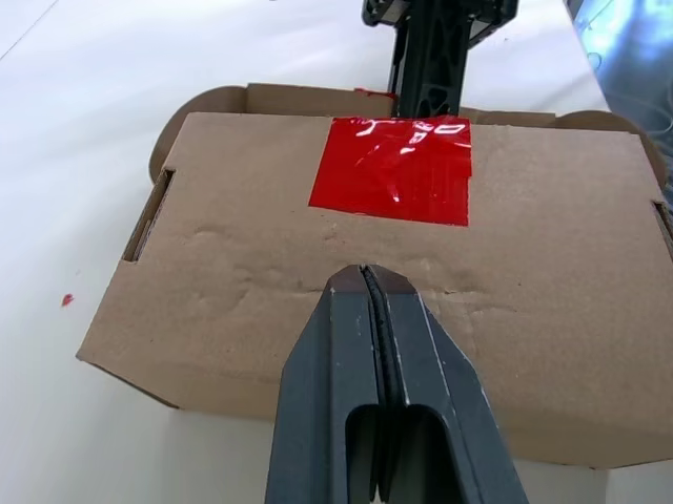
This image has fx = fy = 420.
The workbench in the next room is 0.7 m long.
What distance separates the spot at (571, 243) from the tape at (393, 167)? Roughly is fine. Answer: 2 inches
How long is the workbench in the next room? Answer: The workbench in the next room is 0.7 m long.
What distance is the tape at (393, 167) from the camera at? Roughly is fine. Answer: 5 inches
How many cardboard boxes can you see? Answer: There is one cardboard box.
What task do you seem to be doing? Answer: I seem to be sealing a cardboard box with tape.
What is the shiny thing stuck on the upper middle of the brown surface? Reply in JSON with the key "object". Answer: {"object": "piece of red tape"}
Pick the farther one: the spot at (657, 347) or the spot at (332, 349). Answer: the spot at (657, 347)
